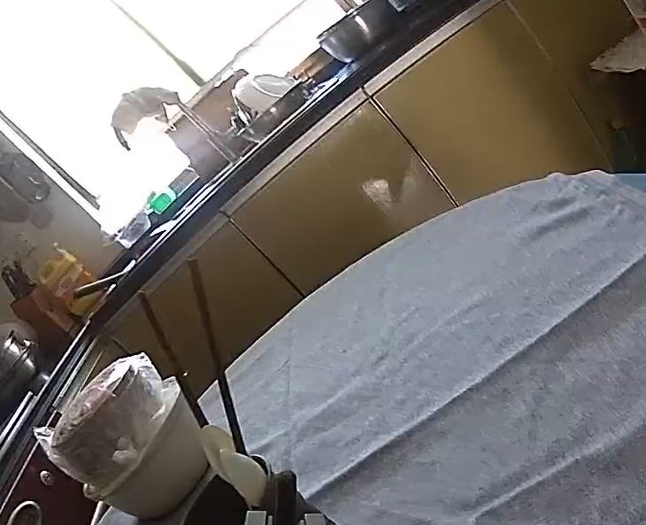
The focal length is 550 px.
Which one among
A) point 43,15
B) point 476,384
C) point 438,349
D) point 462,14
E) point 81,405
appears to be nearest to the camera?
point 476,384

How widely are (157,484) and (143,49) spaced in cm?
155.6

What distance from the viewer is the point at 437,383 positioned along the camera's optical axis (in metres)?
0.42

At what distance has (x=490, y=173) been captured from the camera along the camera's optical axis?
1.25 meters

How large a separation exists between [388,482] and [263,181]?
93.0 centimetres

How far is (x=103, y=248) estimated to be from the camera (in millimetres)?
1779

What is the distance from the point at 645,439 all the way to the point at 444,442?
15.0 centimetres

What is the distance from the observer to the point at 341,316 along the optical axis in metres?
0.66

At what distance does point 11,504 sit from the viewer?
2.203 feet

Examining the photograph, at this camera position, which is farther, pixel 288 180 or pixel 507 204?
pixel 288 180

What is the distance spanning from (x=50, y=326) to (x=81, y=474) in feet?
4.23

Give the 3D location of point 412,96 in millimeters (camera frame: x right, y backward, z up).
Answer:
(203, -1185, 380)

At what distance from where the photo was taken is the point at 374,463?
396 mm

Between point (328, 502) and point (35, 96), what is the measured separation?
1805 millimetres

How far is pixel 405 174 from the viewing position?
1.23 meters

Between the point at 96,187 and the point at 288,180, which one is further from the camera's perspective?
the point at 96,187

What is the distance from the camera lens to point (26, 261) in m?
1.73

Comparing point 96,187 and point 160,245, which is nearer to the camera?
point 160,245

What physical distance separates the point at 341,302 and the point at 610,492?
476 mm

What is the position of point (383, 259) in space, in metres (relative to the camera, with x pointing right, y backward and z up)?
(0.078, -0.706, 0.004)

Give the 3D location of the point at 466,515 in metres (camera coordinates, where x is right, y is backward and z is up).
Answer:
(0.090, -0.296, -0.148)

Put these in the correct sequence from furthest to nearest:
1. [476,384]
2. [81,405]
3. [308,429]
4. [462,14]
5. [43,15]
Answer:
[43,15] > [462,14] > [81,405] > [308,429] > [476,384]

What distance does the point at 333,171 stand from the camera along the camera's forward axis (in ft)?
4.00
